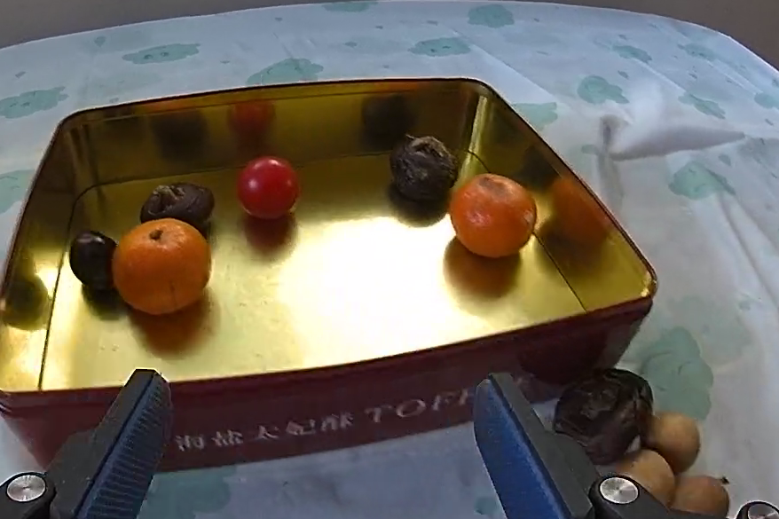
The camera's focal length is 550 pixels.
Q: From the camera's view, which of left or right makes the statement 'the orange citrus fruit at 162,256 lies to the ___ of the wrinkled dark fruit at 606,409' untrue?
A: Right.
Q: In the camera's view, which way would the wrinkled dark fruit at 606,409 need to slide to line up with the red fruit at 271,189: left or right?
A: Left.
Q: Ranked by vertical place in the image, with rank 1 nearest the top edge, which of the orange citrus fruit at 162,256 or the wrinkled dark fruit at 606,409 has the lower-numbered rank?
A: The orange citrus fruit.
Q: In standard image coordinates, where y grows downward, which of the orange citrus fruit at 162,256 or the wrinkled dark fruit at 606,409 has the larger y value?
A: The wrinkled dark fruit.
Q: Which direction, left or right, would you tug the orange citrus fruit at 162,256 to get it farther from the middle of the image?
A: Left.
